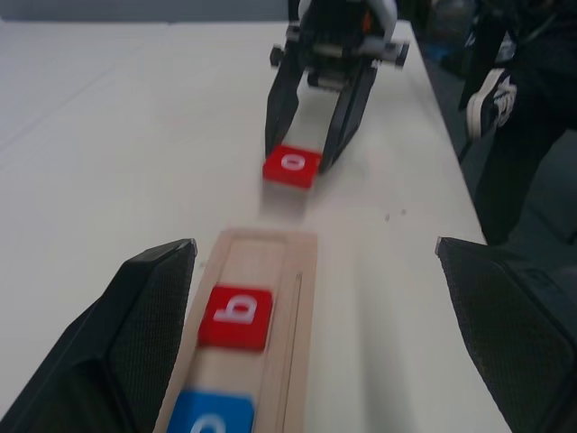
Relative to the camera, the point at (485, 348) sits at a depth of eight centimetres.
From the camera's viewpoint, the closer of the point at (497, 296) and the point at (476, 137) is the point at (497, 296).
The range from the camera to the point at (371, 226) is twenty-two centimetres.
